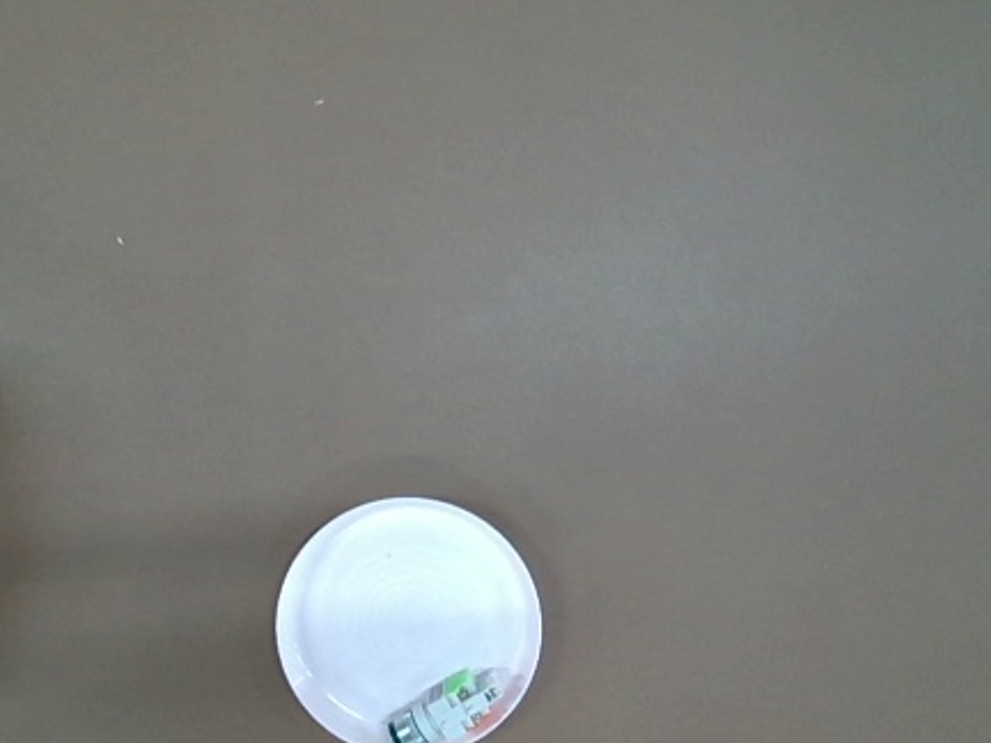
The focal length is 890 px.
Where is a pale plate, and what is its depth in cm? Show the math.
Location: (407, 592)
Edges: (276, 628), (540, 628)
Span in the image = 540 − 276 = 264 px
Physical span ≈ 18.4 cm
Distance = focal length × physical span ÷ span in the image = 890 × 18.4 ÷ 264 = 62.0 cm
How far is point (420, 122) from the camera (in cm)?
60.6
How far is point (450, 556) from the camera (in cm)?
62.2
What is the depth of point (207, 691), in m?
0.64
